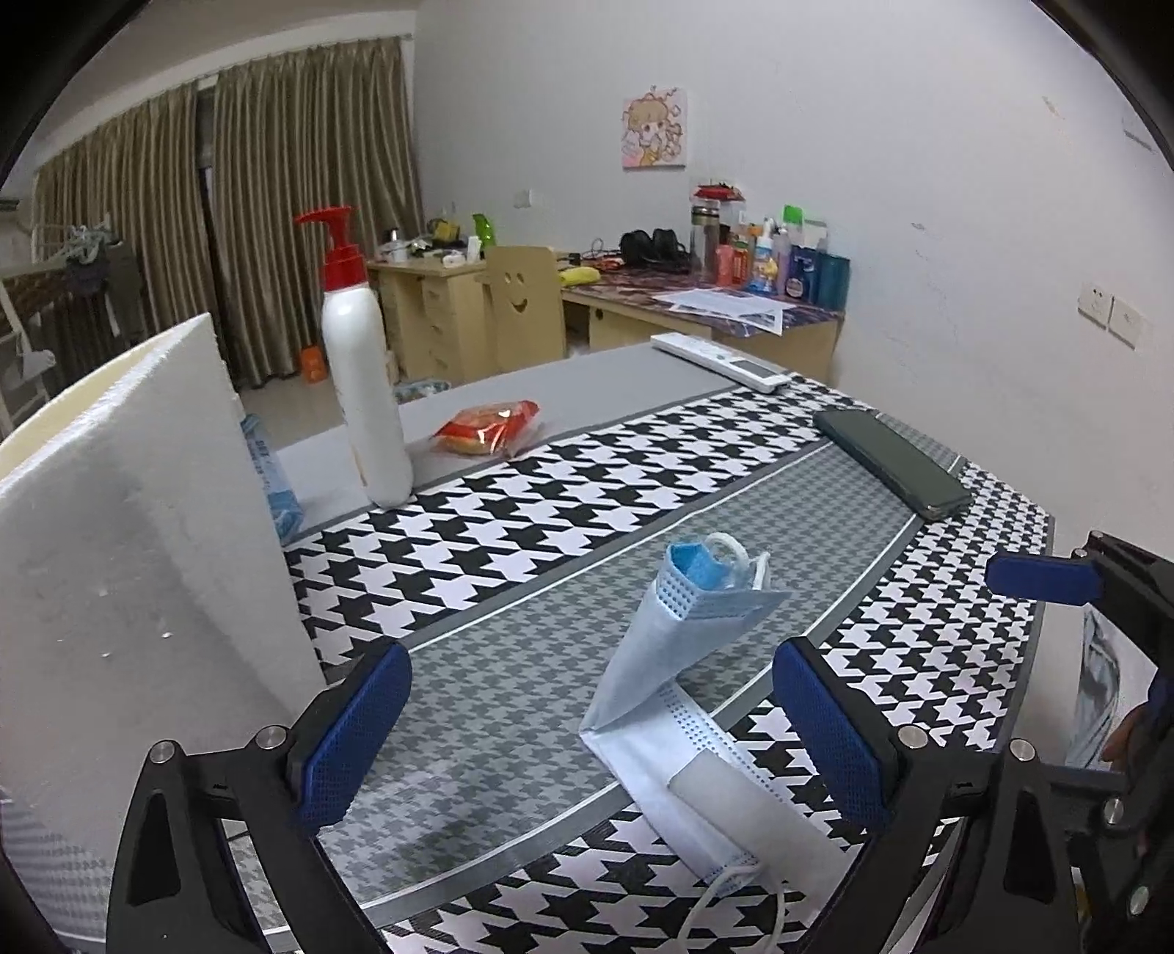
Query: The red snack packet @ 488,434 is fixed in place. Closer to the camera or farther from it: which way does the masks @ 654,658 have to go to reach it?
A) farther
B) closer
Result: A) farther
Query: Consider the pump bottle @ 365,381. Is the masks @ 654,658 to its right or its left in the image?
A) right
B) left
Result: A) right
Query: To be at the masks @ 654,658, must the pump bottle @ 365,381 go farther from the camera or closer to it?
A) farther
B) closer
Result: B) closer
Query: In this photo, would you say the red snack packet @ 488,434 is down or up from the masks @ 654,658?
A) up
B) down
Result: A) up
Query: In screen terms, is the masks @ 654,658 up or down from the pump bottle @ 365,381?
A) up
B) down
Result: B) down
